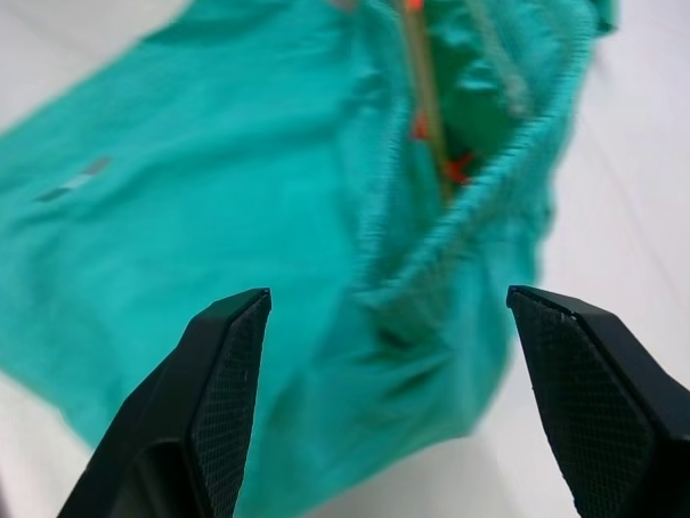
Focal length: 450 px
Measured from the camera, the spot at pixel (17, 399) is 187 mm away.
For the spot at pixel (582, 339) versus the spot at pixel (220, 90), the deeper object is the spot at pixel (220, 90).
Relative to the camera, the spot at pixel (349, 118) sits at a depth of 250 mm.
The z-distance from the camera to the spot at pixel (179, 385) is 65 mm.
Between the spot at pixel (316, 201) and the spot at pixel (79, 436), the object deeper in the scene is the spot at pixel (316, 201).
